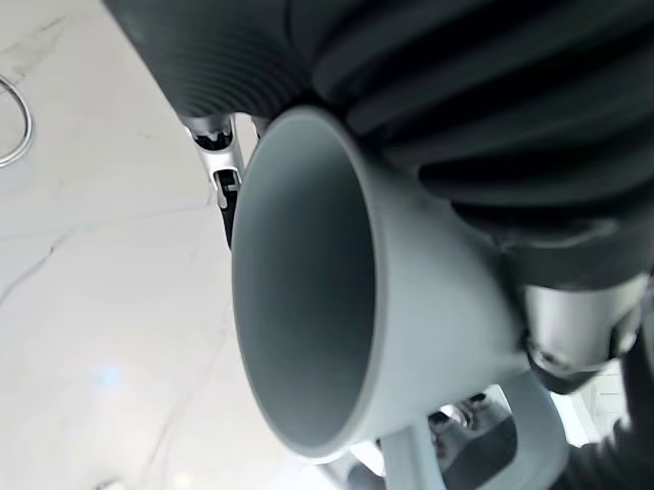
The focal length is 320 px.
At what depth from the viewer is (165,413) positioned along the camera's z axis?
0.73m

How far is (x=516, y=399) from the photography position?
0.10 m

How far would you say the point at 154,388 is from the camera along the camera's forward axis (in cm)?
73.3

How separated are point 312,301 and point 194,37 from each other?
8.8 centimetres

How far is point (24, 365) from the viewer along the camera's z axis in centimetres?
60.2

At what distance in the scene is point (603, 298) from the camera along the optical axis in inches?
2.50

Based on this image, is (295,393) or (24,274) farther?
(24,274)

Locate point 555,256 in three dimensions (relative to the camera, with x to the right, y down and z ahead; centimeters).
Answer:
(4.3, -0.1, 6.1)

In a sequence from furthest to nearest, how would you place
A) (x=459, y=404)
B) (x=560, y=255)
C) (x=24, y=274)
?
(x=24, y=274)
(x=459, y=404)
(x=560, y=255)

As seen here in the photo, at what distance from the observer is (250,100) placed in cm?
8.1

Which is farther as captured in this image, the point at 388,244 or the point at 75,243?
the point at 75,243

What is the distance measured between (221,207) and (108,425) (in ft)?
2.41

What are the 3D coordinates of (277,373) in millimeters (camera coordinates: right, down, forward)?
(-19, 38, 109)

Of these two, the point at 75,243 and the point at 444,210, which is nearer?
the point at 444,210

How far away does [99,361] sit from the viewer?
26.86 inches

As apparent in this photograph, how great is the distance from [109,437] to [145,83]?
959 mm

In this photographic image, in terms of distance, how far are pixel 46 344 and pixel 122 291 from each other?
0.558 feet

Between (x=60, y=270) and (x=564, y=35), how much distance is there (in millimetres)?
897

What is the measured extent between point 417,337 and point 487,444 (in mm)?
86

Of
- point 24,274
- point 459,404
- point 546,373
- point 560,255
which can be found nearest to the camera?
point 560,255

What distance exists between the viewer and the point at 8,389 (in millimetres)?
578

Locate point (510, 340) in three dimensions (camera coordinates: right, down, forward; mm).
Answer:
(47, 21, 84)

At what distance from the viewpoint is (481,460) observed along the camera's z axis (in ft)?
0.39
